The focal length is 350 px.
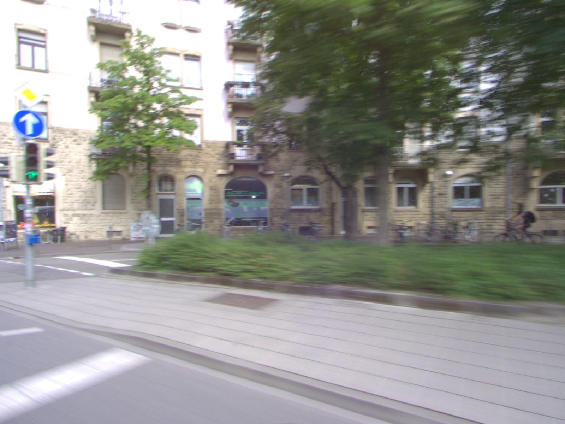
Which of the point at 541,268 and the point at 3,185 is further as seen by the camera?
the point at 3,185

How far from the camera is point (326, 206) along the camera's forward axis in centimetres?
2228

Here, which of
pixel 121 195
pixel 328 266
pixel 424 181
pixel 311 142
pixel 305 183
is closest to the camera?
pixel 328 266

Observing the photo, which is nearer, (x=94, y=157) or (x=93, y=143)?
(x=93, y=143)

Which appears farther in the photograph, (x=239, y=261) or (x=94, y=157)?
(x=94, y=157)

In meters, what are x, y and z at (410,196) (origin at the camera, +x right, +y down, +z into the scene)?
(8.53, -1.00, 23.06)

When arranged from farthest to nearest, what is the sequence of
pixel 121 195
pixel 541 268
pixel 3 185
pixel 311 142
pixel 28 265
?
pixel 121 195 > pixel 3 185 > pixel 28 265 > pixel 311 142 > pixel 541 268

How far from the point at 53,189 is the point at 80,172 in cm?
168

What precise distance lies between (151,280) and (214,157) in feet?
47.4

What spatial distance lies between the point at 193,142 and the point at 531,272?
1508 cm

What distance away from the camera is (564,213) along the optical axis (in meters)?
19.9

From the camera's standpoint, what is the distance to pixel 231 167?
2097 cm

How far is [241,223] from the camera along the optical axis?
2672 centimetres

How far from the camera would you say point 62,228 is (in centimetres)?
1849

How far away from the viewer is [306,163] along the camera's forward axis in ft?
63.1

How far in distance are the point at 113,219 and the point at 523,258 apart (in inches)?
765

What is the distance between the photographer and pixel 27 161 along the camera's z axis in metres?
17.9

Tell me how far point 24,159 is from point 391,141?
62.6ft

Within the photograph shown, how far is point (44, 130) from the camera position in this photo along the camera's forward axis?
778 centimetres

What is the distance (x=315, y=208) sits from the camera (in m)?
22.5

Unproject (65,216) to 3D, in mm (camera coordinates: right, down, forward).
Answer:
(-11630, 235, 18734)

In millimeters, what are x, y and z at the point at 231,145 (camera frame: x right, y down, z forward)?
(-3050, -3863, 21076)

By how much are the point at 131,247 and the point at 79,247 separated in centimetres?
227
